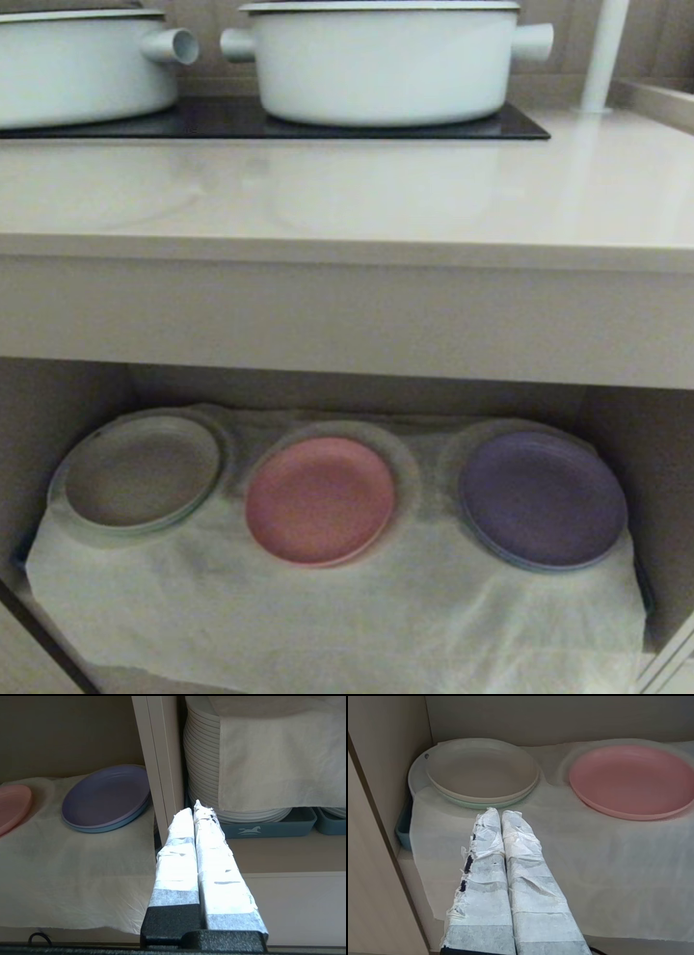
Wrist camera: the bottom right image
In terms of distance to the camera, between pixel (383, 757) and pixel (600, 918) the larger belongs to pixel (600, 918).
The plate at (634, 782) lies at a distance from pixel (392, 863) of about 413 millimetres.
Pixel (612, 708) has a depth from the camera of 646 millimetres.
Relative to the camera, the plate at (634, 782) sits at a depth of 529 millimetres.
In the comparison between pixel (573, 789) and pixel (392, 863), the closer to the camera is pixel (392, 863).
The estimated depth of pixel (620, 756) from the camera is 575 millimetres.
